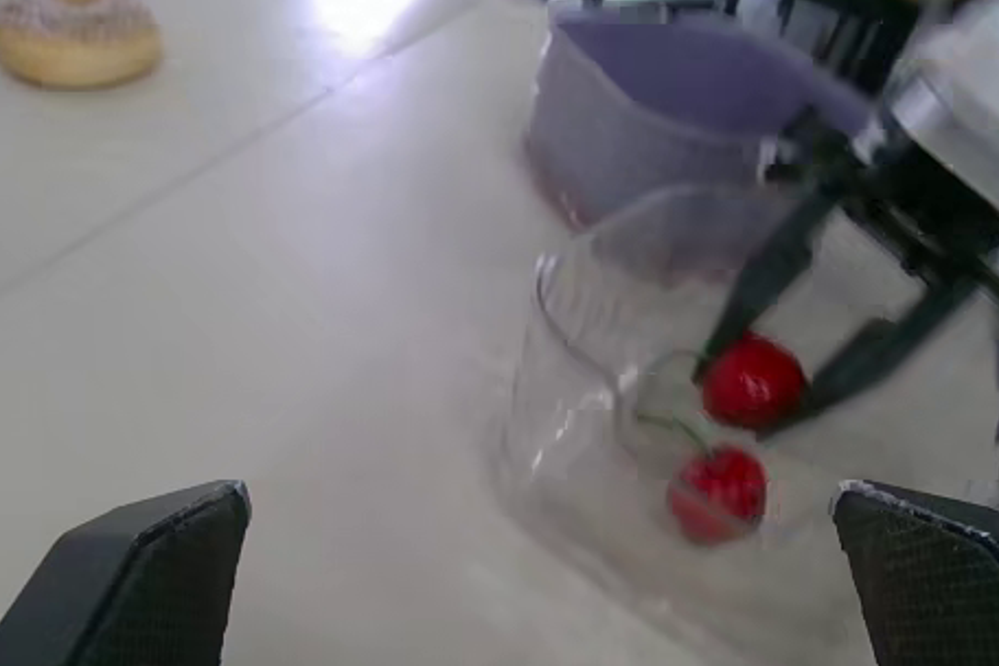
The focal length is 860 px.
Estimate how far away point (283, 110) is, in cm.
46.5
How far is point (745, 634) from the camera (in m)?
0.263
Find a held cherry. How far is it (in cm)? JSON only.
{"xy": [752, 380], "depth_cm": 27.1}
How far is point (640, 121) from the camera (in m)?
0.368
